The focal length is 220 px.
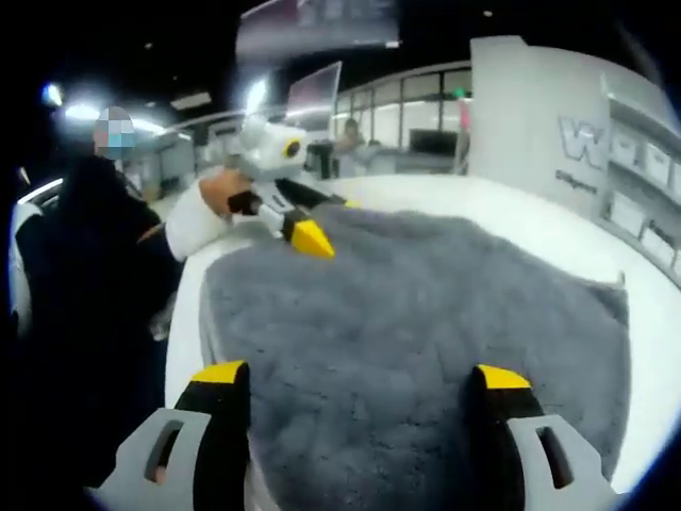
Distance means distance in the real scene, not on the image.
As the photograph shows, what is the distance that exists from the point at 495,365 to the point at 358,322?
0.088 meters

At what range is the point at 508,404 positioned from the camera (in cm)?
6.3

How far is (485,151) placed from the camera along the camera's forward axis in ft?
7.110

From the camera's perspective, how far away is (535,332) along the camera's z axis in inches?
4.43

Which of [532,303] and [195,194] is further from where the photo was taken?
[195,194]

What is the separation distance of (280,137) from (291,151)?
0.023 meters

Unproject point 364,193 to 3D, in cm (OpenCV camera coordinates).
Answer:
(2.0, -16.7, 50.6)

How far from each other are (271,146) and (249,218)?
18.1 cm

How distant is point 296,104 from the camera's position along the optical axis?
0.640 metres

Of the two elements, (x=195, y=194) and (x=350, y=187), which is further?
(x=350, y=187)

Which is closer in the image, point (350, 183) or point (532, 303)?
point (532, 303)

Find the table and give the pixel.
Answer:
[552,229]

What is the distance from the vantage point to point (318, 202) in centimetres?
26.9

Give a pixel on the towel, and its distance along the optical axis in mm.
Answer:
[426, 319], 140 mm

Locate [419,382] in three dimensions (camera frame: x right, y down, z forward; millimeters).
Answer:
(33, 60, 102)

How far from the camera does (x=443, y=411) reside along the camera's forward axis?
0.280 feet

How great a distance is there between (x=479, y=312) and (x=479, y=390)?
6.4cm

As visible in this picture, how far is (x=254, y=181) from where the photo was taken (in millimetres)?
240

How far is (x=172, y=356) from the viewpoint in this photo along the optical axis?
0.114 m
